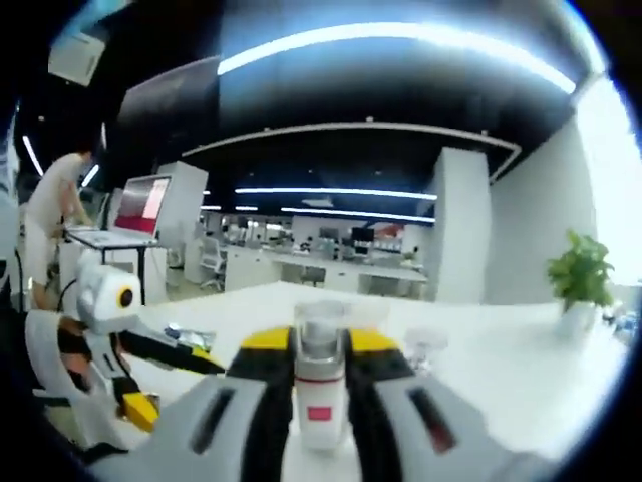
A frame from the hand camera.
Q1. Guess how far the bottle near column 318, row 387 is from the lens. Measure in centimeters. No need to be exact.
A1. ~10 cm

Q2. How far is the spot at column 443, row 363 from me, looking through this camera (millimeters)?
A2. ~348 mm

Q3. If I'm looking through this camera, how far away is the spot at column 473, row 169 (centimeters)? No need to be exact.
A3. ~242 cm

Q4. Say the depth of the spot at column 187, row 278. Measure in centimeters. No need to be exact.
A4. ~331 cm

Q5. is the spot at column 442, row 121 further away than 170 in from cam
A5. nope

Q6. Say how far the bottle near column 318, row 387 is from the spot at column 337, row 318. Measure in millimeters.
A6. ~43 mm

